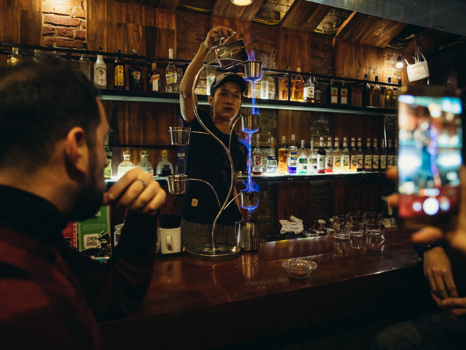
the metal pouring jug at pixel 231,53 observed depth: 1.72 metres
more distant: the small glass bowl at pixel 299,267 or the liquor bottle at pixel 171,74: the liquor bottle
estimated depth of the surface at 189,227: 1.99 metres
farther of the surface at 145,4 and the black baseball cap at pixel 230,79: the surface at 145,4
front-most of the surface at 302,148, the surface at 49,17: the surface at 49,17
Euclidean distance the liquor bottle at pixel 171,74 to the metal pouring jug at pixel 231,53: 0.95 metres
